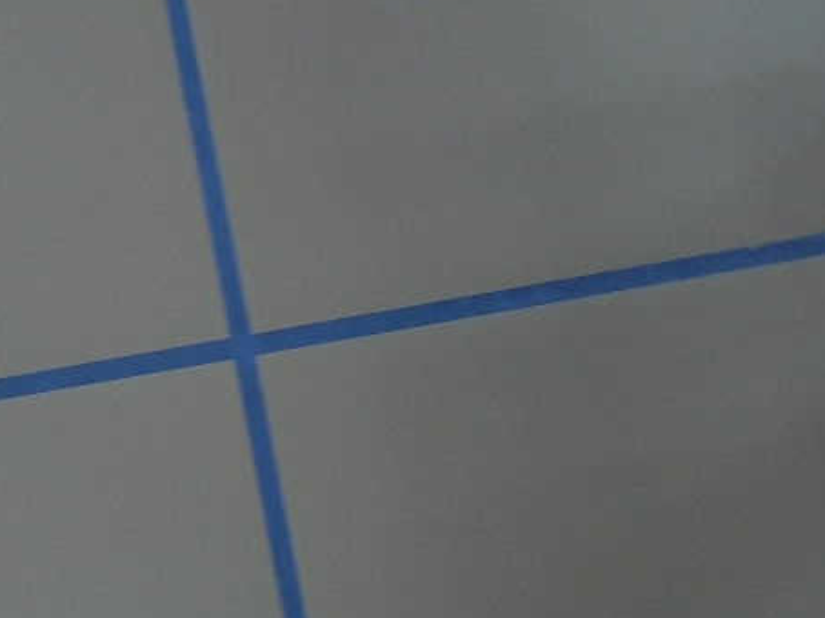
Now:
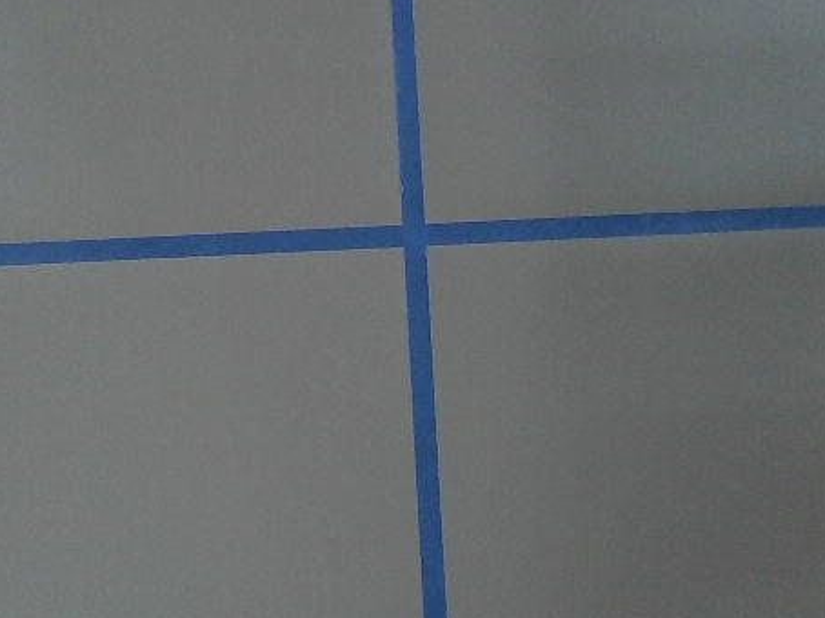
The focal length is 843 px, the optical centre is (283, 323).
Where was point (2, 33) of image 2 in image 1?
out of view
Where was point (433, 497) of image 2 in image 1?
[294, 600]
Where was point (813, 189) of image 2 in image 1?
[621, 249]
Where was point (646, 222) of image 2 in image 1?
[464, 303]
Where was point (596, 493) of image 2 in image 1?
[451, 574]
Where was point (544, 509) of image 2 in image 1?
[402, 597]
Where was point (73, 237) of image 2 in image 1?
out of view
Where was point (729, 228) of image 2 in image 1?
[545, 298]
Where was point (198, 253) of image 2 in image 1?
[37, 393]
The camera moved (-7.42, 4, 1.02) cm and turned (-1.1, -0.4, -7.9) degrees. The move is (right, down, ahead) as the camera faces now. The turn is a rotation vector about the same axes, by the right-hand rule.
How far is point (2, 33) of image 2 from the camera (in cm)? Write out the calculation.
In image 1: out of view, so can't triangulate
Estimated depth ≈ 38.1 cm
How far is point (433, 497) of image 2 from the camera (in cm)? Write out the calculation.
In image 1: (294, 600)
Lens distortion: small
Without the rotation = (294, 600) rotated by (1.1, 0.4, 7.9) degrees = (263, 582)
Shift in x = 263 - 433 = -170 px
Pixels from centre = 263 - 283 = -20 px
Depth = (focal length × move right - pixels from centre × move ahead) / shift = (843 × (-7.42) - (-20) × 1.02) / (-170) = (-6255.06 - (-20.4)) / (-170) = -6234.66 / (-170) = 36.7 cm
